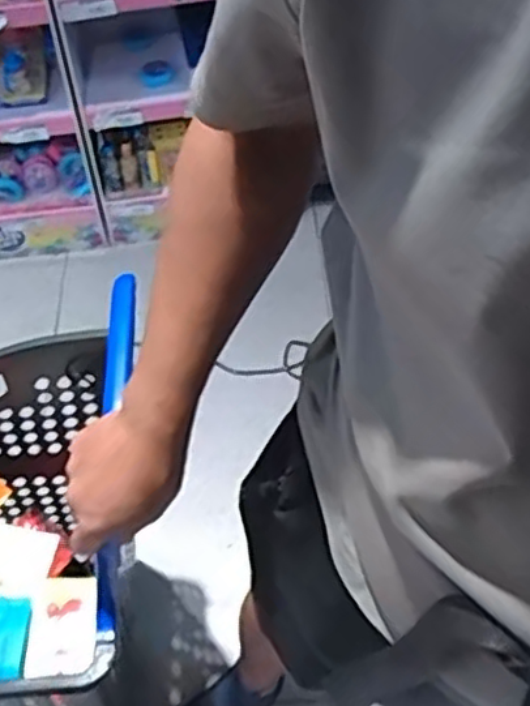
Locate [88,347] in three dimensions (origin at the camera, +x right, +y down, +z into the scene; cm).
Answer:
(-22.1, -1.0, 97.1)

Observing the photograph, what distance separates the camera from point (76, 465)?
0.59 m

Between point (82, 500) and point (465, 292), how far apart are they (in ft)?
1.25

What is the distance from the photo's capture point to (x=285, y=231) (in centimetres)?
52.1

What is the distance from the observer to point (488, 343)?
0.28 metres

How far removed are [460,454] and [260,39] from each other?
192mm

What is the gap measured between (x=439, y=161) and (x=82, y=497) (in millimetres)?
401

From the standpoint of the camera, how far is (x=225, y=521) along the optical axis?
4.652ft

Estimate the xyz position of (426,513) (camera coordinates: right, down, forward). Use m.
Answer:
(0.070, 0.068, 0.368)

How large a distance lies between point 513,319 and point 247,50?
0.16 m

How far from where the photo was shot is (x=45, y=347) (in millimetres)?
961

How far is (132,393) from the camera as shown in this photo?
1.834ft

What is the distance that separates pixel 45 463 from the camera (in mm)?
1147

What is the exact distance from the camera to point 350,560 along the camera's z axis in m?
0.50

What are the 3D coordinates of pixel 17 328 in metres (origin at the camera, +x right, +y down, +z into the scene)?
(-0.551, -0.060, 1.721)

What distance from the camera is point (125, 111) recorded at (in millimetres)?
1538
